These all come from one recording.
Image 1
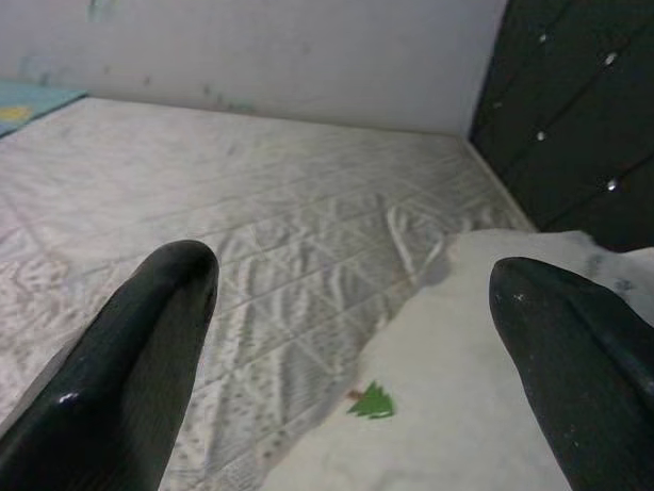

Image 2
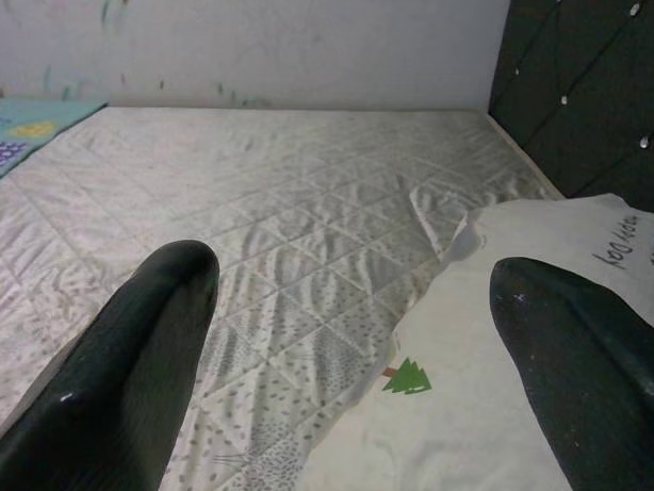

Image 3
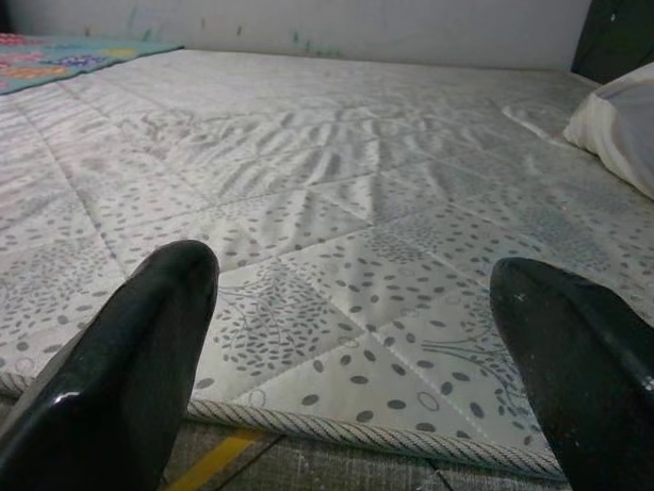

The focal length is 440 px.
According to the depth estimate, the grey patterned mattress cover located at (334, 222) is 15 inches from the camera.
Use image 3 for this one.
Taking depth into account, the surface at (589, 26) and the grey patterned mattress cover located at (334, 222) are 47 inches apart.
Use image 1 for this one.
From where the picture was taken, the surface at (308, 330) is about 24 inches away.
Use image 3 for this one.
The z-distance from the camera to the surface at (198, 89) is 33 inches.
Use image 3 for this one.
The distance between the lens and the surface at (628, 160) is 19 inches.
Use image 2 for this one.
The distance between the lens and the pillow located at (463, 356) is 15 inches.
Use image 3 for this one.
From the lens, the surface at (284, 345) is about 10 inches away.
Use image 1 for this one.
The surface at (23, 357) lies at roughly 21 inches from the camera.
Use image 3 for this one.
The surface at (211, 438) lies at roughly 8 inches from the camera.
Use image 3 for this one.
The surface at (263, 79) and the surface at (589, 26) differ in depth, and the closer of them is the surface at (263, 79).
